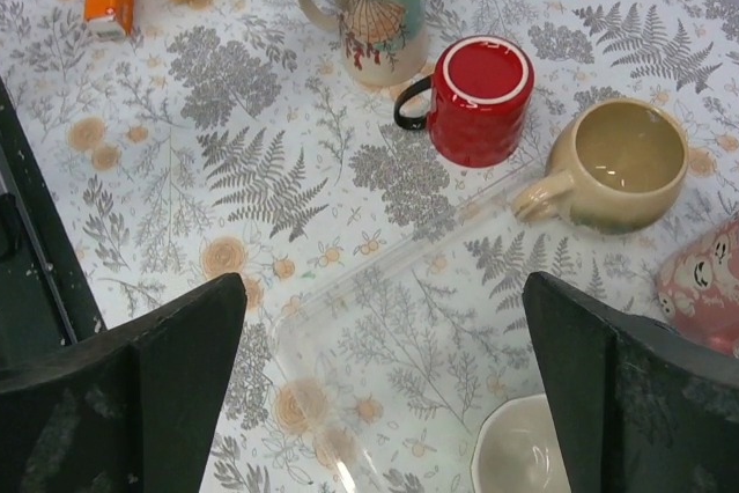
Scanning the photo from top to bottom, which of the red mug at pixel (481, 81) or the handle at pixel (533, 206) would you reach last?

the handle

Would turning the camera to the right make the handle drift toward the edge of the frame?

no

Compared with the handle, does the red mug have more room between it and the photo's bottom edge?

yes

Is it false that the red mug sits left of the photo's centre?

yes

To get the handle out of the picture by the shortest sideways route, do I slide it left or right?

right

